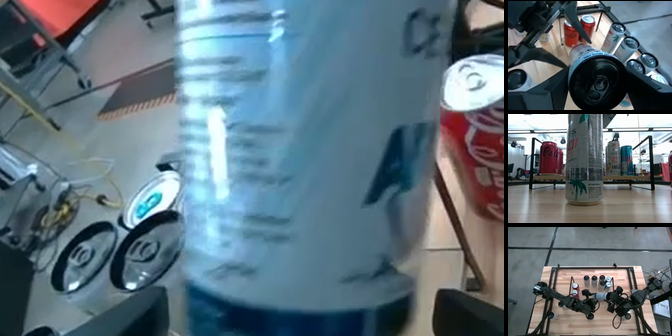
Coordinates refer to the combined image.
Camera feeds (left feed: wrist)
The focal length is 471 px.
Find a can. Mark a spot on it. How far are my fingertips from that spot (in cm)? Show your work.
Where the fingertips would meet: at (302, 307), depth ≈ 11.0 cm
Can: at (297, 178), depth ≈ 8.7 cm
Forward = object depth − fingertip depth = 8.7 − 11.0 = -2.3 cm
Right of the fingertips ≈ -0.3 cm
Down from the fingertips ≈ -2.8 cm
Total distance = √(forward² + right² + down²) = √((-2.3)² + (-0.3)² + (-2.8)²) = 3.6 cm
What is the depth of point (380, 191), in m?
0.090
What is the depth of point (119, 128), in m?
3.312
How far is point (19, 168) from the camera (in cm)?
342.8
